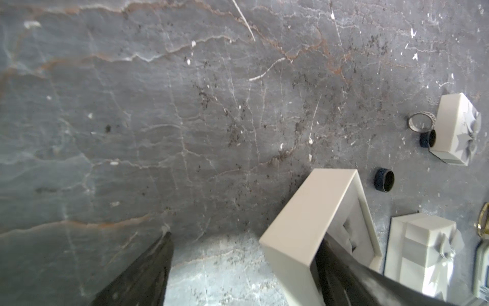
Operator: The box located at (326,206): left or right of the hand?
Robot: Right.
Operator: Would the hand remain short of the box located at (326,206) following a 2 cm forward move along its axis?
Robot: No.
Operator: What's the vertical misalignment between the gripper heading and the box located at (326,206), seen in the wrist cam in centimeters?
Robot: Up: 1.7 cm.
